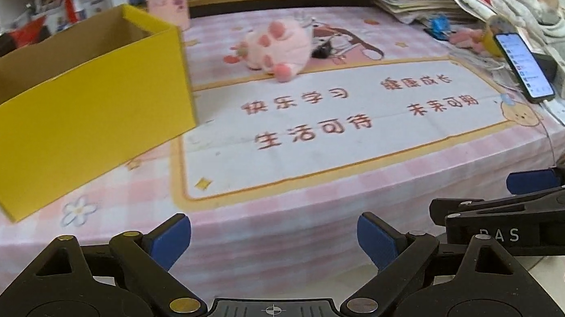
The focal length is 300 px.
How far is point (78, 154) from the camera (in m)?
0.24
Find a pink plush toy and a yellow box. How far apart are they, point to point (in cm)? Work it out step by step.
Pink plush toy: pixel (278, 50), depth: about 38.8 cm
Yellow box: pixel (65, 108), depth: about 21.5 cm
Gap across the image: about 20.8 cm
Depth gap = 38.8 - 21.5 = 17.3 cm
Distance = sqrt(gap across the image^2 + depth gap^2) = sqrt(20.8^2 + 17.3^2) = 27.1 cm
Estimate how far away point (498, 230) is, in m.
0.11
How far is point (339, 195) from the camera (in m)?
0.26
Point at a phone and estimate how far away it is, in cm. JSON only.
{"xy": [510, 47], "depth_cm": 43.0}
